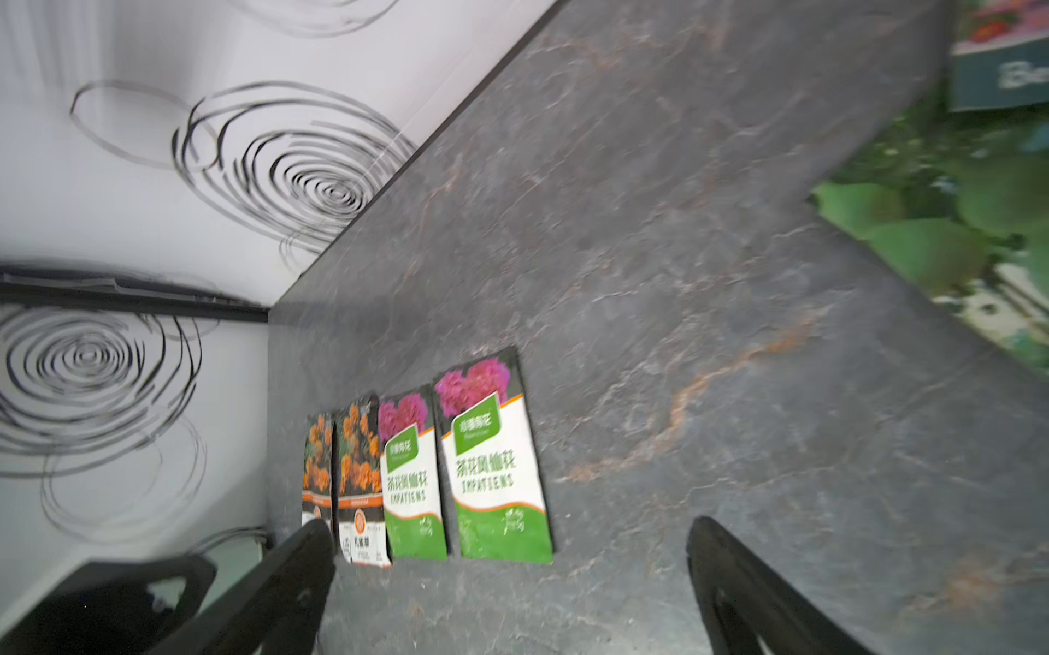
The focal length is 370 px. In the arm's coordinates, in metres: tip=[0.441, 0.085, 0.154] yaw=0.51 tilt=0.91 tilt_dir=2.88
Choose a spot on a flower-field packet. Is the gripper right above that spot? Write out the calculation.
Flower-field packet: pixel (482, 412)
Where the gripper would land: (694, 453)
Offset right in the picture ≈ -0.164 m
Offset up in the picture ≈ 0.009 m
Picture right, in the arm's axes = (cos(yaw), sin(yaw)) = (cos(0.51), sin(0.51)) = (0.873, 0.488)
Picture up, in the arm's axes = (-sin(yaw), cos(yaw)) = (-0.488, 0.873)
Move = offset right × picture right + offset up × picture up = -0.164 × (0.873, 0.488) + 0.009 × (-0.488, 0.873) = (-0.148, -0.072) m
Goal = tip + move = (0.441, 0.085) + (-0.148, -0.072) = (0.293, 0.013) m
Length of the move = √((-0.148)² + (-0.072)²) = 0.165 m
Lined up (within 0.02 m)? 0.165 ≥ 0.02, so no
